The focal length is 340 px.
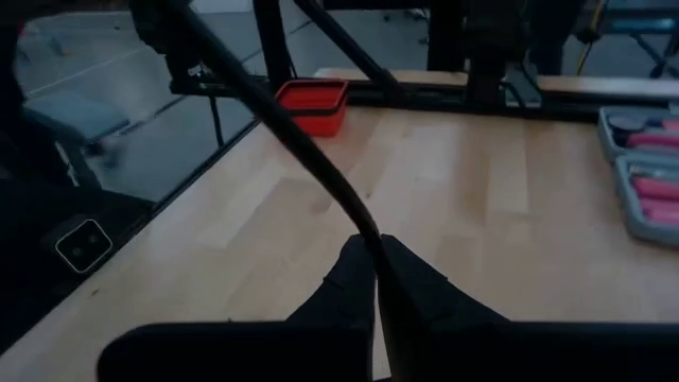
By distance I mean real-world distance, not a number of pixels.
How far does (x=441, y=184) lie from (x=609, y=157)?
205 millimetres

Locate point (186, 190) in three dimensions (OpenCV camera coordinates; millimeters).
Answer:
(-206, -3, 453)

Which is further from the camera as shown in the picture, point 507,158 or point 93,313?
point 507,158

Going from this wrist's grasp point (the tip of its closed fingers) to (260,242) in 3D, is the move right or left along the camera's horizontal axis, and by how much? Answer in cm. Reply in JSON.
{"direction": "left", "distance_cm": 9.7}

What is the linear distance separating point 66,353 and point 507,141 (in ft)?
1.752

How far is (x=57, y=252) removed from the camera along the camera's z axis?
31.8cm

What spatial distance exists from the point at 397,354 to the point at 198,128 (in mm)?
2450

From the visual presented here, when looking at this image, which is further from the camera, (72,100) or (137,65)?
(137,65)

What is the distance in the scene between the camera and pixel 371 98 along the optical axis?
0.586m

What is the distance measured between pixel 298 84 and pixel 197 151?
1.637m

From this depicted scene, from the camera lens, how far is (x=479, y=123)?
52.1 centimetres

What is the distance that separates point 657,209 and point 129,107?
10.263ft

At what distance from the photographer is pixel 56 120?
2.122 ft

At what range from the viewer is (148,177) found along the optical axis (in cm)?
185.3

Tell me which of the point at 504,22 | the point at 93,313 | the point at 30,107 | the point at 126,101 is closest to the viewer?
the point at 93,313

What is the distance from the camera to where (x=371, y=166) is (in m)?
0.458

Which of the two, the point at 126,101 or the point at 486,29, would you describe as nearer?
the point at 486,29

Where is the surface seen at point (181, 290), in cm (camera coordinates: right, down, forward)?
(-15.2, 9.2, 32.5)

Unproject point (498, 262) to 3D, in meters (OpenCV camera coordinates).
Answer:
(0.143, 0.064, 0.317)

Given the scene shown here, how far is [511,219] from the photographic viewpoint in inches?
14.13

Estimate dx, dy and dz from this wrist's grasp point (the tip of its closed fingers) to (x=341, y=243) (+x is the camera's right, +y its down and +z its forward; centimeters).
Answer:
(-1.2, 3.3, 24.5)

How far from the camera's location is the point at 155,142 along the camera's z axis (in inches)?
85.30

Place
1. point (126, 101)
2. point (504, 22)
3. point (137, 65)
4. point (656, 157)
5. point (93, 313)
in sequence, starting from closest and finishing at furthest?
point (93, 313) → point (656, 157) → point (504, 22) → point (126, 101) → point (137, 65)

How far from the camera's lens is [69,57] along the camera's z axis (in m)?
3.562

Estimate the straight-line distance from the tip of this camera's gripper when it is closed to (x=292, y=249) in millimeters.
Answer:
255

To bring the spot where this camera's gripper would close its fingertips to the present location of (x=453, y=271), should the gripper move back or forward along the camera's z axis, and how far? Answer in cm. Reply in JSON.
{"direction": "forward", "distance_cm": 20.6}

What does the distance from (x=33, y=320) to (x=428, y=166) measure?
0.438 m
